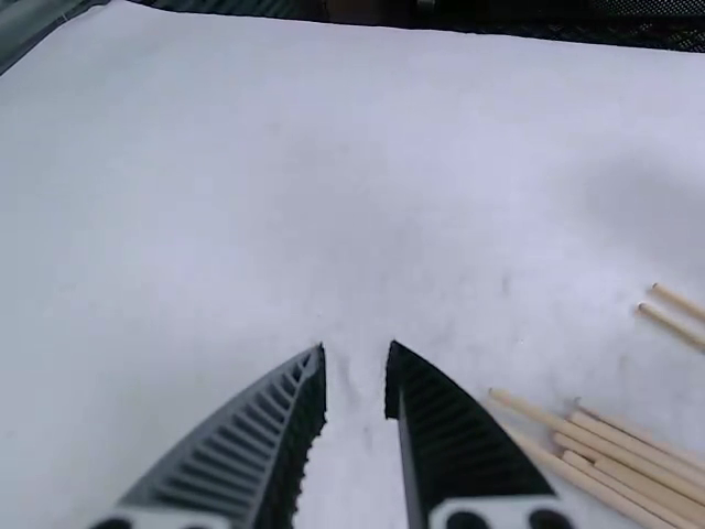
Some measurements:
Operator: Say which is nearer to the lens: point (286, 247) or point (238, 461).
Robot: point (238, 461)
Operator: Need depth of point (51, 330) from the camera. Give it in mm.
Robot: 270 millimetres
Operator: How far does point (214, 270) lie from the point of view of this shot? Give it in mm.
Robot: 286 millimetres
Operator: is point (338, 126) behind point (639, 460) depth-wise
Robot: yes
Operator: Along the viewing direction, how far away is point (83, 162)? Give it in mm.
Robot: 360 millimetres
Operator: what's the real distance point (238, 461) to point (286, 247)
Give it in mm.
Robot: 208 millimetres
